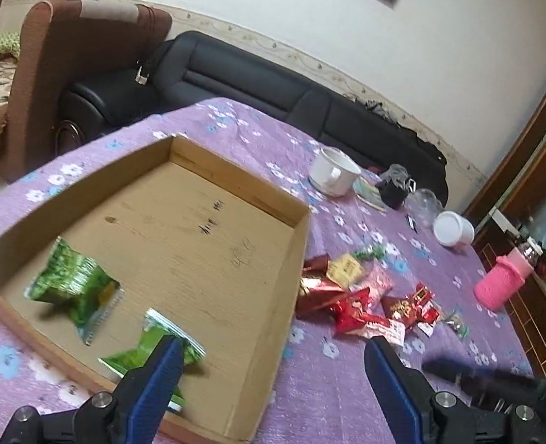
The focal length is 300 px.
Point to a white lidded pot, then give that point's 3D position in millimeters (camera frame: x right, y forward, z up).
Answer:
(451,229), at (426, 626, -7)

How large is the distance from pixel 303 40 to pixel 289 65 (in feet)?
0.583

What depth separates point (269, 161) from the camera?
53.4cm

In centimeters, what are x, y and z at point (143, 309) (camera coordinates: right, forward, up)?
(-9.4, 19.5, -6.1)

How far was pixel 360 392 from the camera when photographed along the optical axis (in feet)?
0.739

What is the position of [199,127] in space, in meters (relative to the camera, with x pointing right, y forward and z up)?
(-0.129, 0.503, 0.170)

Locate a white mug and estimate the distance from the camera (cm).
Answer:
[333, 171], 47.8 cm

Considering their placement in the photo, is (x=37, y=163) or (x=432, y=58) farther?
(x=432, y=58)

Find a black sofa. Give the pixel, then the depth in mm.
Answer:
(277,90), 1466 mm

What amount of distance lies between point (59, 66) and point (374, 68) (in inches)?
63.53

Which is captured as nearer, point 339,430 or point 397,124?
point 339,430

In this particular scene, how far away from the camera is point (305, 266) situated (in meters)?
0.292

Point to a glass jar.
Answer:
(424, 202)

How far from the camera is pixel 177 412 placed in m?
0.146

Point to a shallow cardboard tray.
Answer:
(296, 241)

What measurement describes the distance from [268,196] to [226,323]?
0.616ft

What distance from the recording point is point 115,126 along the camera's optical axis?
44.17 inches

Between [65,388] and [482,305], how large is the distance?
0.691 meters

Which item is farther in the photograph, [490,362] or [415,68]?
[415,68]

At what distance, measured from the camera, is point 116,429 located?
0.056 meters

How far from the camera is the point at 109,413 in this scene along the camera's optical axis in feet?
0.196

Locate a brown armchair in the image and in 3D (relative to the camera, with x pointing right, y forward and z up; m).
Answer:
(48,71), at (-0.891, 0.841, 0.645)

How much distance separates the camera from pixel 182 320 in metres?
0.203
